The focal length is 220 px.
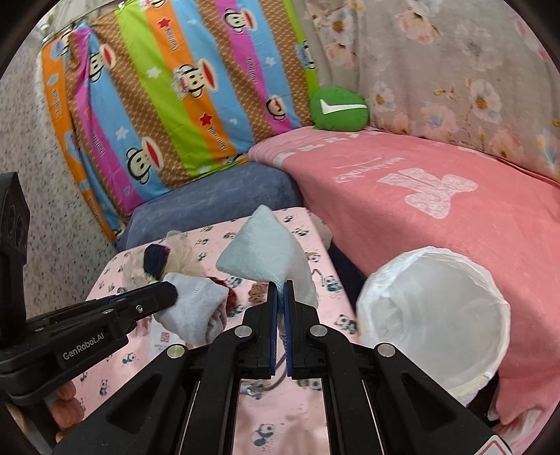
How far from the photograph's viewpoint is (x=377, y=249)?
0.486 meters

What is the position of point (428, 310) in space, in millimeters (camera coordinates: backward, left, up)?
(-352, -302, -155)

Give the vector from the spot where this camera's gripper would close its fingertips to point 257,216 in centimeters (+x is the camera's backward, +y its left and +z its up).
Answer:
(-1.7, 1.7, 4.9)

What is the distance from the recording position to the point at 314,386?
21.0 centimetres

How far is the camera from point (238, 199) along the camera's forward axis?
792 millimetres

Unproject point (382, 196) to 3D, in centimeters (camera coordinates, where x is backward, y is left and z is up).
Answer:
(-44.8, -22.9, 8.8)

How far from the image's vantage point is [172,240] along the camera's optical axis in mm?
370

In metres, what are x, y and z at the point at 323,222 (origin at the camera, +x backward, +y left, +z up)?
(-0.716, -0.141, 0.042)

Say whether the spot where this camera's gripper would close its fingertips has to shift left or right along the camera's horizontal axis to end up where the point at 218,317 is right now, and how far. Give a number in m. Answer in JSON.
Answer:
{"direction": "left", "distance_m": 0.055}

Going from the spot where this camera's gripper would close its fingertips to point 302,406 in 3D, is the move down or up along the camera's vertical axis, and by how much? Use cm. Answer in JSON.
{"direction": "down", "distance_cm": 15.9}

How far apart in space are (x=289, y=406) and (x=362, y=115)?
4.343ft

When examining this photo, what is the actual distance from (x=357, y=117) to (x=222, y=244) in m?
1.067

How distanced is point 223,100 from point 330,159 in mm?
626

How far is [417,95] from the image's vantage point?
70.3 cm

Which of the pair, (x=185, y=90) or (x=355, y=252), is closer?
(x=355, y=252)

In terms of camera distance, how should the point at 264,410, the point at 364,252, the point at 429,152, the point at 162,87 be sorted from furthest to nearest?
the point at 162,87 > the point at 429,152 > the point at 364,252 > the point at 264,410

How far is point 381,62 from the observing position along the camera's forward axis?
73.3 centimetres

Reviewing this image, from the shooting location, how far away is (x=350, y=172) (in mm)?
581

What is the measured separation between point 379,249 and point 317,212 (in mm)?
298

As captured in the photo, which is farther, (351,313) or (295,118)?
(295,118)

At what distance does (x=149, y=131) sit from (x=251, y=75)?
0.575 metres

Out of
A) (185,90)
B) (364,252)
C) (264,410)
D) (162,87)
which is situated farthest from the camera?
(185,90)

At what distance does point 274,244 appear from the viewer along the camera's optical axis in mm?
135

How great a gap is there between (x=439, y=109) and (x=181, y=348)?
111.0cm

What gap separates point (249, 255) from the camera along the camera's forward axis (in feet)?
0.418

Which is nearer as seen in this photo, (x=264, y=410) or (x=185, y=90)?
(x=264, y=410)

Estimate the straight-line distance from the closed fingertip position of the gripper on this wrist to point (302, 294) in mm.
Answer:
16
